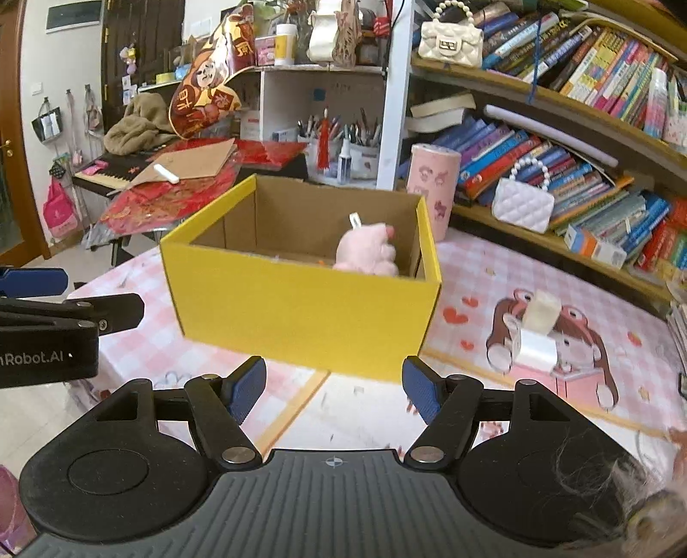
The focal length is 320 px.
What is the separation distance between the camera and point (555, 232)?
55.4 cm

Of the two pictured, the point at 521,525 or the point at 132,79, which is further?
the point at 132,79

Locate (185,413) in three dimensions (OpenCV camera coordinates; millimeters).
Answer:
(-42, 37, 80)

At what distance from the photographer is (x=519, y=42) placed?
1.302 feet

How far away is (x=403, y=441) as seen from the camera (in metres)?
0.24

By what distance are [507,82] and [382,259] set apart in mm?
430

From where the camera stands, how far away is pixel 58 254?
1.76m

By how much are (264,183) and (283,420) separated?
30.7cm

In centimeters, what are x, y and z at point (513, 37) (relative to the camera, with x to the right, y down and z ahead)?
(34.5, -47.1, 39.8)

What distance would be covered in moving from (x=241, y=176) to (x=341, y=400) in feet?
1.81

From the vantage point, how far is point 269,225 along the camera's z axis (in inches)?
17.74

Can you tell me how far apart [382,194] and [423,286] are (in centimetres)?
20.9

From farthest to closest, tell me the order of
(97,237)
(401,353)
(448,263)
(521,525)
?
(97,237), (448,263), (401,353), (521,525)

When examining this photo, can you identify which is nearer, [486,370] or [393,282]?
[393,282]

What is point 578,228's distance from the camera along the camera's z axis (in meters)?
0.50

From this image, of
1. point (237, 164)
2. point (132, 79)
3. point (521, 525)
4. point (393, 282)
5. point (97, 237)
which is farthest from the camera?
point (132, 79)

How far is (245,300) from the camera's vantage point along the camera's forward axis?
0.26 meters

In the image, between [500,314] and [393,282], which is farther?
[500,314]

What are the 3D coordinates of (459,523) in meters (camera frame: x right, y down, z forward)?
(0.020, 0.038, 0.038)

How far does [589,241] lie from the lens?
47.1 centimetres

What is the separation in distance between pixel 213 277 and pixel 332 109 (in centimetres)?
86.0

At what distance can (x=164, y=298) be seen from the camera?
0.36 metres

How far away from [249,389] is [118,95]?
237.6 centimetres
